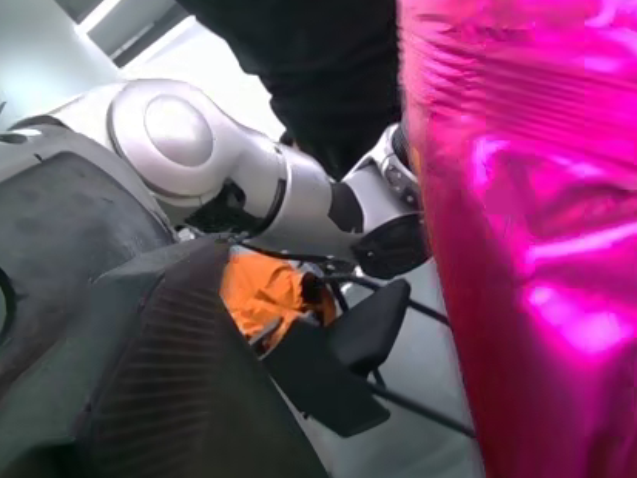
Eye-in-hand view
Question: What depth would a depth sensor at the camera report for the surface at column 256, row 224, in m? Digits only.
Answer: 0.352

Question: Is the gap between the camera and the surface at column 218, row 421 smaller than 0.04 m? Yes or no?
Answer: No

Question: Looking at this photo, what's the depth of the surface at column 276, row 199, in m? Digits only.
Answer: 0.352

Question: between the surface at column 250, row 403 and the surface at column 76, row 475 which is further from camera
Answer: surface at column 250, row 403

